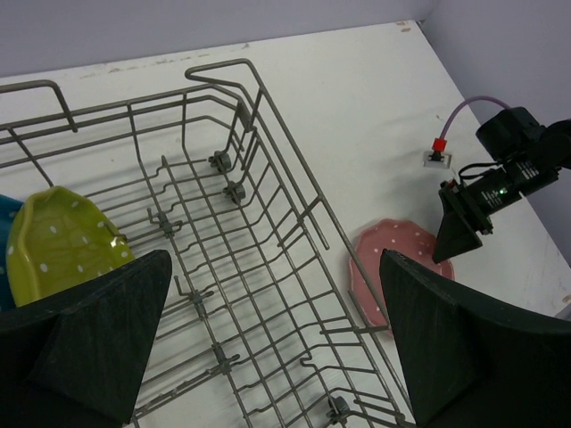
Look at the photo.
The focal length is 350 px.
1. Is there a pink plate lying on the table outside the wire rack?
Yes, there is.
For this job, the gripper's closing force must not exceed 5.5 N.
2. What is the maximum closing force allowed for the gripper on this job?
The gripper's closing force may be at most 5.5 N.
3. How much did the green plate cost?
Can't tell from the photo.
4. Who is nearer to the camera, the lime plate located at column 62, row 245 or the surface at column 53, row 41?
lime plate located at column 62, row 245
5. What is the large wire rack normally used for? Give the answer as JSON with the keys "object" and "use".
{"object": "wire rack", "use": "holding dishes while they drain and dry"}
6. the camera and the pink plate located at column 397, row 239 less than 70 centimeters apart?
yes
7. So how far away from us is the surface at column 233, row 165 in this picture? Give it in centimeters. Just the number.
49.3
